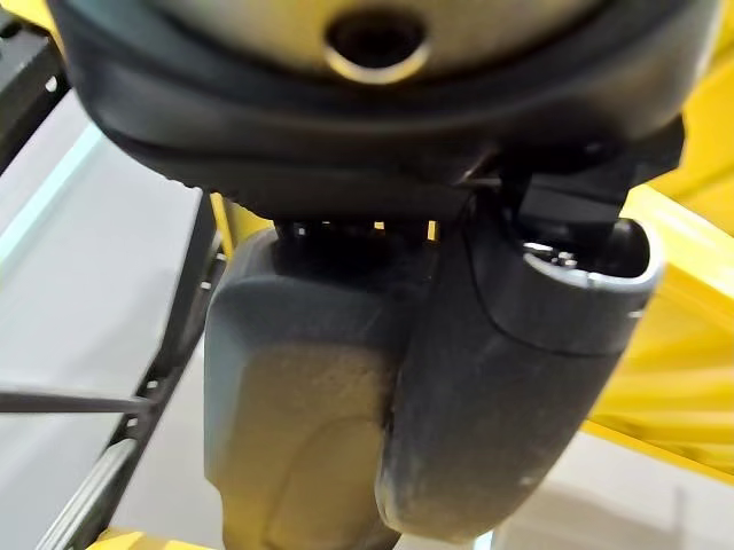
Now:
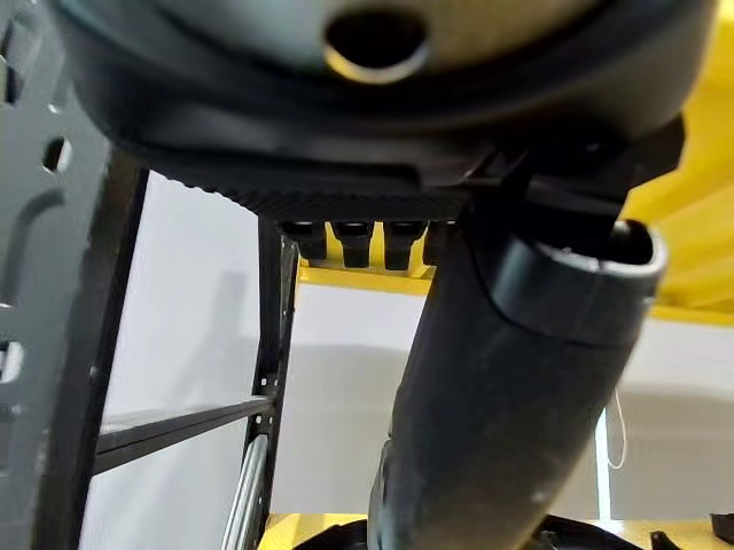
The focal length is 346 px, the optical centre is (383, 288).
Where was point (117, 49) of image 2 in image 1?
on the gripper
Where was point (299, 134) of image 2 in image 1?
on the gripper
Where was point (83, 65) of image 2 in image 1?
on the gripper
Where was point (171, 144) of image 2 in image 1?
on the gripper
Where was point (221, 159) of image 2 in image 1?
on the gripper
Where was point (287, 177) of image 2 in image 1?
on the gripper
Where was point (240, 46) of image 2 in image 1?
on the gripper
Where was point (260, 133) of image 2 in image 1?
on the gripper
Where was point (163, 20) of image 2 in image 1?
on the gripper
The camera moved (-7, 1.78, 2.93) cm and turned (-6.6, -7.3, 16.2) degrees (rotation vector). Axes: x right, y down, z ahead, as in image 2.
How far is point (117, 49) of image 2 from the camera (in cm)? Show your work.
Same point in image 1: it moves with the camera, so can't triangulate
Depth by eye ≈ 4.5 cm
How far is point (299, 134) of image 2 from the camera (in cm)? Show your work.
Same point in image 1: it moves with the camera, so can't triangulate
Depth by eye ≈ 5.6 cm
